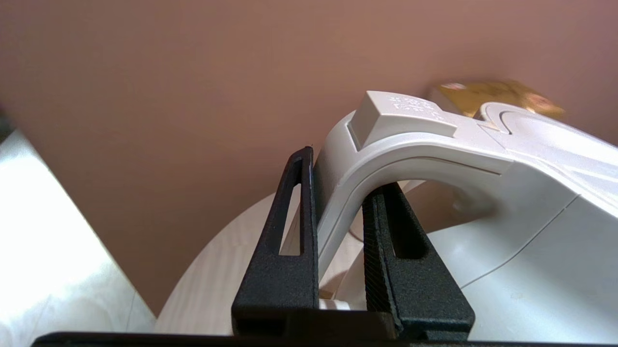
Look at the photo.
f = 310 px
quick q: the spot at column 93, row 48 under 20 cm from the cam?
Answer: No
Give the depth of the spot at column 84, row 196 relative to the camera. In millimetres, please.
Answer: From the viewpoint of this photo, the spot at column 84, row 196 is 495 mm away.
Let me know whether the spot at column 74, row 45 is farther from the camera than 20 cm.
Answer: Yes
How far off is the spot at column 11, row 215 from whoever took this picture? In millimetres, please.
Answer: The spot at column 11, row 215 appears at a camera distance of 1456 mm.
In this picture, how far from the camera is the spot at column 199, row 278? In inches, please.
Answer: The distance from the camera to the spot at column 199, row 278 is 14.9 in.
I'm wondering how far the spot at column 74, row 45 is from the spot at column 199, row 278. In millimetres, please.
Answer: From the spot at column 199, row 278 to the spot at column 74, row 45 it is 306 mm.
